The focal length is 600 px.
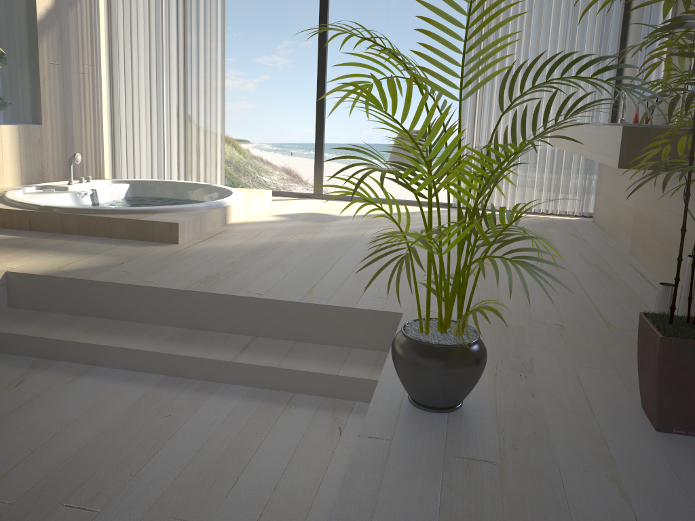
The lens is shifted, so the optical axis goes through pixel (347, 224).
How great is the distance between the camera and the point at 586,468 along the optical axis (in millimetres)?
1376

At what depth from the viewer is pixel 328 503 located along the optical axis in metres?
1.63

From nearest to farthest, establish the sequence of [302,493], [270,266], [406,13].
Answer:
[302,493] < [270,266] < [406,13]

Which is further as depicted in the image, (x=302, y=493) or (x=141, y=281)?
(x=141, y=281)

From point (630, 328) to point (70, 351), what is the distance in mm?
2231

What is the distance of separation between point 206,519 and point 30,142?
412cm

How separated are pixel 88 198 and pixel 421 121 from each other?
1163cm

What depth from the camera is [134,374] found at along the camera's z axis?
2.36 meters

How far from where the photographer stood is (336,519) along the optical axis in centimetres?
117

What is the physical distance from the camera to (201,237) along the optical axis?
367cm

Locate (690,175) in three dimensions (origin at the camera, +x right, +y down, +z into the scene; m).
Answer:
(0.82, -0.12, 1.44)

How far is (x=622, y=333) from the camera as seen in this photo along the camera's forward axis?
7.48ft

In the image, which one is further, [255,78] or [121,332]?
[255,78]

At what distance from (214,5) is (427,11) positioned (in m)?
10.6

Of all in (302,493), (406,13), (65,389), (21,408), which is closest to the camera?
(302,493)

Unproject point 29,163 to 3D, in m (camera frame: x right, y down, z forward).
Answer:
(-2.52, -0.49, 4.77)

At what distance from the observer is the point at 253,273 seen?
290cm

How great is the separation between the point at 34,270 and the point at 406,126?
13209 mm

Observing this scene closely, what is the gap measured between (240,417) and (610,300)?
1712mm

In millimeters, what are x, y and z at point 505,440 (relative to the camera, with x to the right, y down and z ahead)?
(391, 533, 1481)

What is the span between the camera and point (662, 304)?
2481 mm

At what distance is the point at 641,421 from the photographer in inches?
63.2

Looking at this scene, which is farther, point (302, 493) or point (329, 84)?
point (329, 84)
